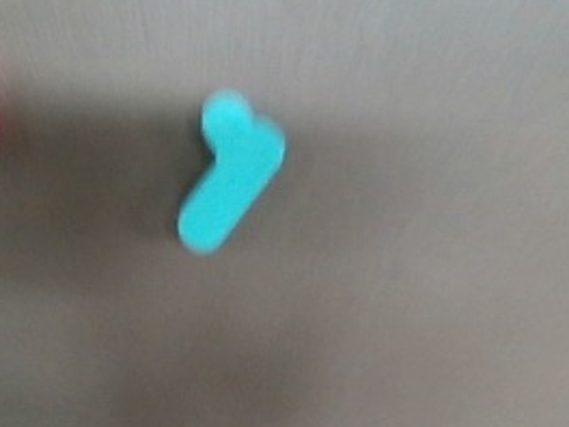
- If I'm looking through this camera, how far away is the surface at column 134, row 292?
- 0.161 meters
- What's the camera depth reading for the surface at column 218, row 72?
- 0.154 meters
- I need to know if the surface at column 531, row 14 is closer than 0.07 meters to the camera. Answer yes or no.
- no
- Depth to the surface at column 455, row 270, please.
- 0.165 meters
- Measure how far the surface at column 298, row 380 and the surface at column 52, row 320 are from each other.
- 0.050 meters
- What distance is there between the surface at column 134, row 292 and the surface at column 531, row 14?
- 0.090 meters
